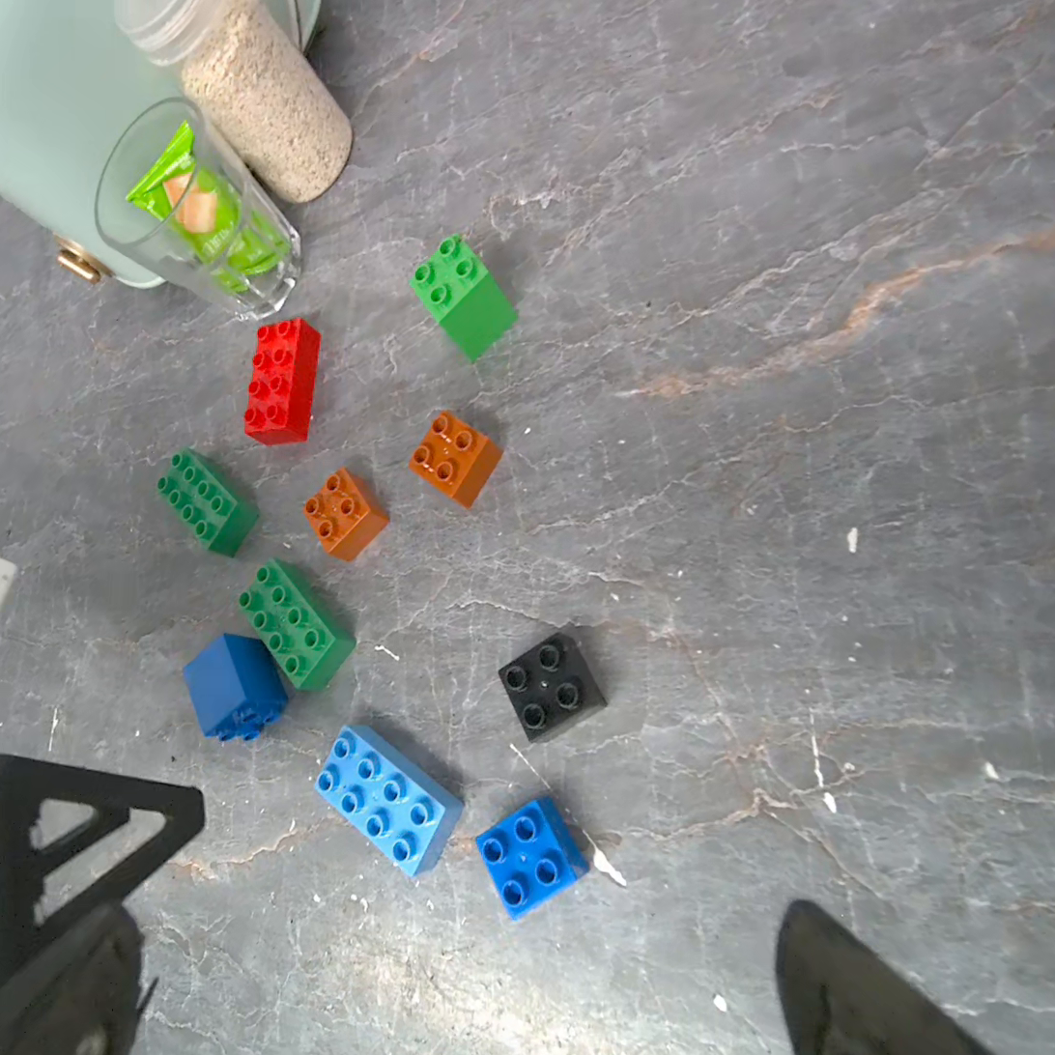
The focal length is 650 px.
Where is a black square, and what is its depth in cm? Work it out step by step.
Pixel: (551, 689)
Edges: (512, 705), (588, 666)
Size in pixels = sqrt((588 - 512)**2 + (705 - 666)**2) = 85 px
True size ~ 3.5 cm
Distance = focal length * true size / size in pixels = 650 * 3.5 / 85 = 26.8 cm
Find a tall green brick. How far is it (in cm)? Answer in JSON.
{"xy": [210, 507], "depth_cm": 37.0}
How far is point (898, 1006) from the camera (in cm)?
7.2
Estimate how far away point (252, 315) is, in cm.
41.7
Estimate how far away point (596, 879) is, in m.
0.260
